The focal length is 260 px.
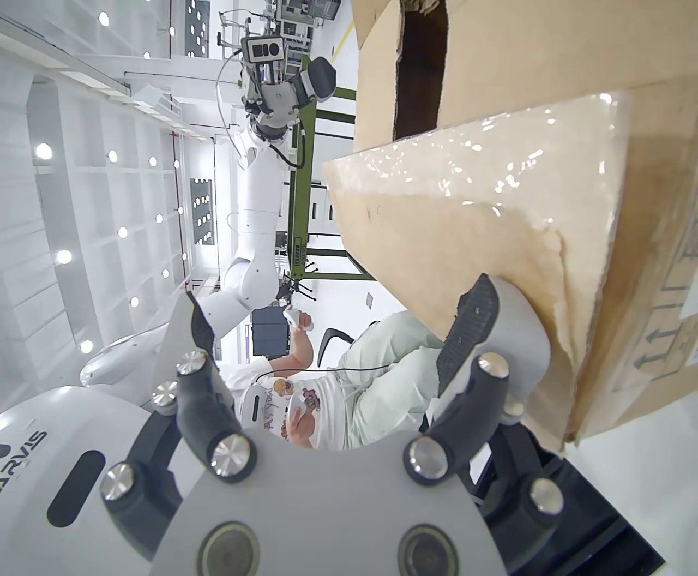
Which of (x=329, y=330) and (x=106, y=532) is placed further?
(x=329, y=330)

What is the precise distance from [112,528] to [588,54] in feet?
1.365

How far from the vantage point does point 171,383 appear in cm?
7.8

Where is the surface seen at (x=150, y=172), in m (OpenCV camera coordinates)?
(-4.183, -2.358, 5.686)

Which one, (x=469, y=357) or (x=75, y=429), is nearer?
(x=469, y=357)

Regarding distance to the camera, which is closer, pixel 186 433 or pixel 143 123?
pixel 186 433

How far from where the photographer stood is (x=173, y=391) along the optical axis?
75 millimetres

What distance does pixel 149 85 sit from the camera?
482.2 centimetres

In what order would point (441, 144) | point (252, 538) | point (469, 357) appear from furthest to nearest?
point (441, 144)
point (469, 357)
point (252, 538)

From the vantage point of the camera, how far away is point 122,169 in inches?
193.13

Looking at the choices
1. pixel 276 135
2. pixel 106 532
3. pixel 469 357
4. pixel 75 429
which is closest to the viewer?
pixel 469 357

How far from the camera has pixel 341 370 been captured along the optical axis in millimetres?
927

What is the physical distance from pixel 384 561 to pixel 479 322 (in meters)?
0.062

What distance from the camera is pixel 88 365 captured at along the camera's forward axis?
392 mm

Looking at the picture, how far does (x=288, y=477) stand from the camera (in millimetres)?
53

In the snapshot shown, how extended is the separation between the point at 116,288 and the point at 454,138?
6358 millimetres

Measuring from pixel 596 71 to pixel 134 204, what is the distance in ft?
22.526

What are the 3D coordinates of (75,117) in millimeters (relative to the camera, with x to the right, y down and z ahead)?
(-4230, -2599, 3860)

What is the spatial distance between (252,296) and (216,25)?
7.053m

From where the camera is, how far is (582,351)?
6.8 centimetres

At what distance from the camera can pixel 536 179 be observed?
0.243ft

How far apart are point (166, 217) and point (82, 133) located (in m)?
2.401

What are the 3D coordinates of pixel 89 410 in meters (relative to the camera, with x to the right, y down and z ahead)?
(-0.269, 0.144, 0.265)
